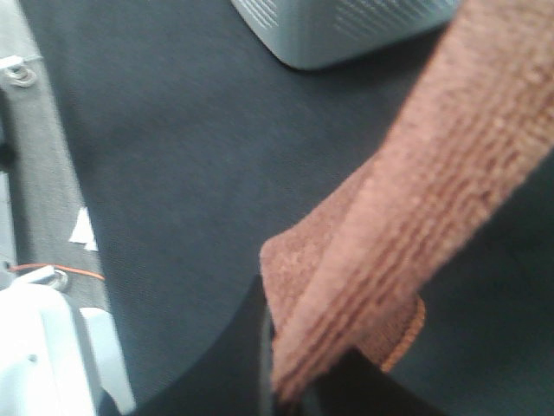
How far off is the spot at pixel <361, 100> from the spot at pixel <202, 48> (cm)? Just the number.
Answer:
15.4
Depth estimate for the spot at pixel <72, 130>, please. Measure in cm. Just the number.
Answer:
37.7
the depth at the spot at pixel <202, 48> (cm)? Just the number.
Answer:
40.3
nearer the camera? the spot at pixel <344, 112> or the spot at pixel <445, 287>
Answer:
spot at pixel <445, 287>
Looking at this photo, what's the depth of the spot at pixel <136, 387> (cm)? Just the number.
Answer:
29.3
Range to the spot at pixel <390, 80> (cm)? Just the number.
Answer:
38.3
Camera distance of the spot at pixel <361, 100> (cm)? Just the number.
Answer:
37.5
